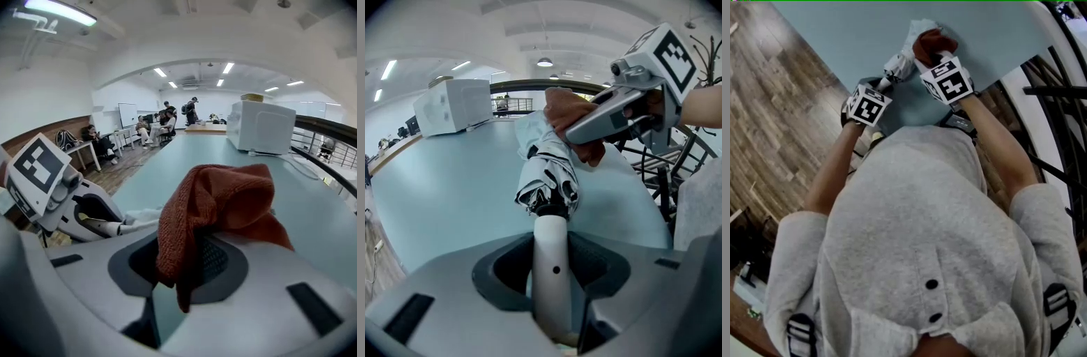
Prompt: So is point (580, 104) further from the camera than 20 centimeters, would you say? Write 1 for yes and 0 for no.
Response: 0

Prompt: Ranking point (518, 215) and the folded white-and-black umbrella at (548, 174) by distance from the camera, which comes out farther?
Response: point (518, 215)

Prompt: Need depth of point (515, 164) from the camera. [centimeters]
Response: ~21.8 centimeters

